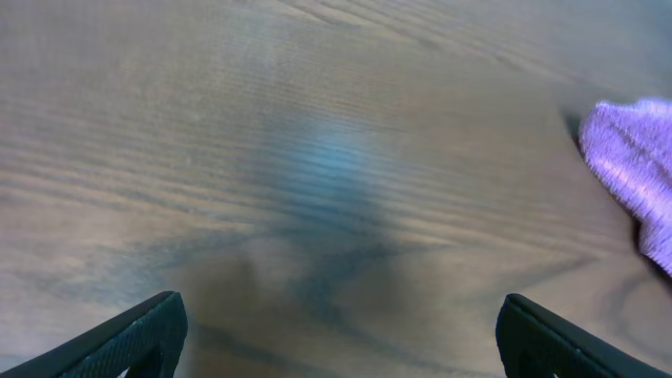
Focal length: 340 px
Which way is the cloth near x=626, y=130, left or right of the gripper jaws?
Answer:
right
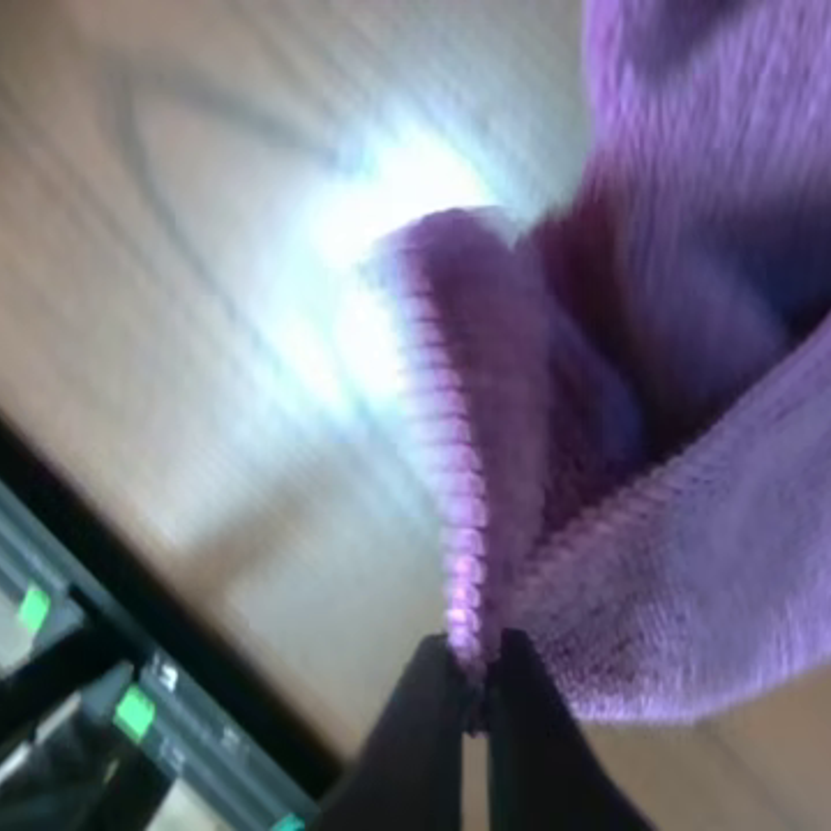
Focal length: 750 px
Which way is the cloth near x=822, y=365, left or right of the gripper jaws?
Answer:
right
